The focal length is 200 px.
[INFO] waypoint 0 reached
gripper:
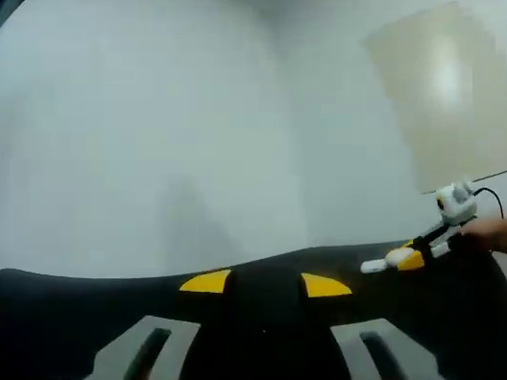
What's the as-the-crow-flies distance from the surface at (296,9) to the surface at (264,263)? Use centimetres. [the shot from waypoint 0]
152 centimetres.
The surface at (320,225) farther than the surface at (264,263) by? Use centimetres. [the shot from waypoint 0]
21 centimetres.
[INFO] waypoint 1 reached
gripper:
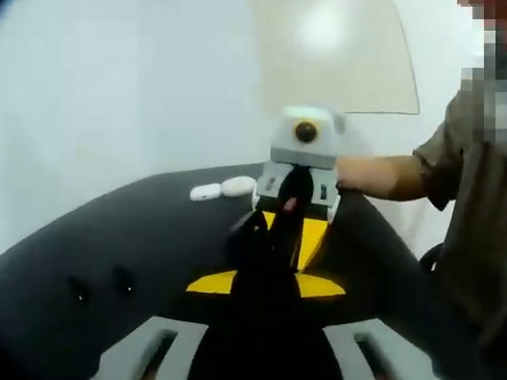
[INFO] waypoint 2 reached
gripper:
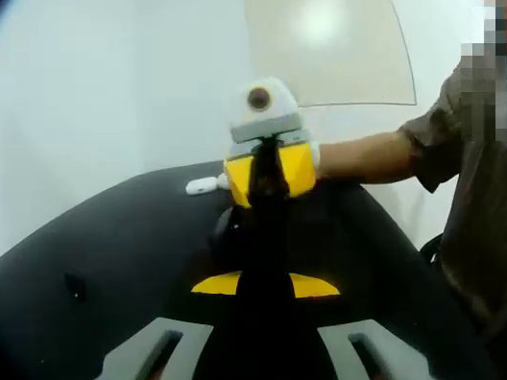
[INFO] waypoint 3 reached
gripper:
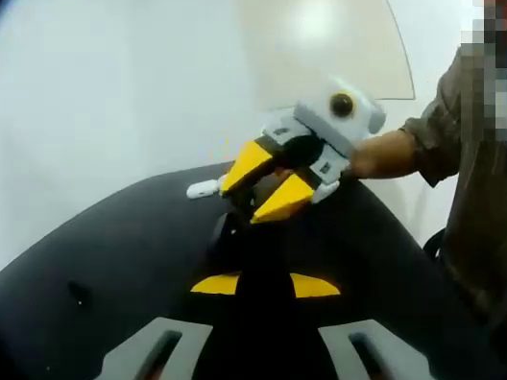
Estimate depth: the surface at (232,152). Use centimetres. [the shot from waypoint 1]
70 centimetres.
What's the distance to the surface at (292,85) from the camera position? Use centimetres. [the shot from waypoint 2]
59 centimetres.
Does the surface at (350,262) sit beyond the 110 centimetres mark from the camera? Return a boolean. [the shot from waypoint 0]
False
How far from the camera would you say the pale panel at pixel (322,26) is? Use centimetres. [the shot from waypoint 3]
50 centimetres.
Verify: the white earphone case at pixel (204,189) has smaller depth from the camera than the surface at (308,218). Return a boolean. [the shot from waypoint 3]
False
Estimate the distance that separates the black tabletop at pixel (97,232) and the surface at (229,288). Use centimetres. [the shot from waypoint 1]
29 centimetres.
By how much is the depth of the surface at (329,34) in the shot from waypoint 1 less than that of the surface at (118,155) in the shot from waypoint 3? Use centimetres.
11 centimetres.
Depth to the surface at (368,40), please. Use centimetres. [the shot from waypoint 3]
48 centimetres.
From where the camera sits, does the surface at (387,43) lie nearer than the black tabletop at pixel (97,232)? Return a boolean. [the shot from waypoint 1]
False
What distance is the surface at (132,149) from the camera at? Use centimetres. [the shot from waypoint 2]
70 centimetres.
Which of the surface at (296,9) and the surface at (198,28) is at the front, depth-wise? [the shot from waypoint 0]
The surface at (198,28).
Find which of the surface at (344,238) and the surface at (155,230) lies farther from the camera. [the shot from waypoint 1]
The surface at (155,230).
